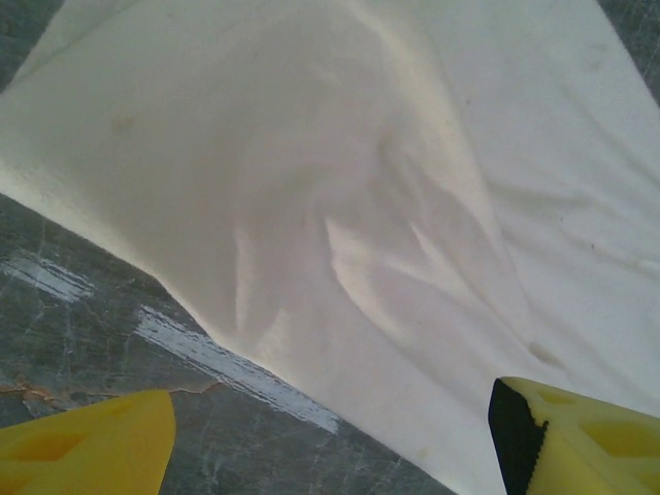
To aim at the white cloth near column 275, row 155, where should the TCP go, across and up or down? [millimetres] A rough figure will do. Positive means left and down.
=> [19, -41]
how much further forward from the fingertips to the white cloth near column 275, row 155
[millimetres] A rough figure will do.
=> 68
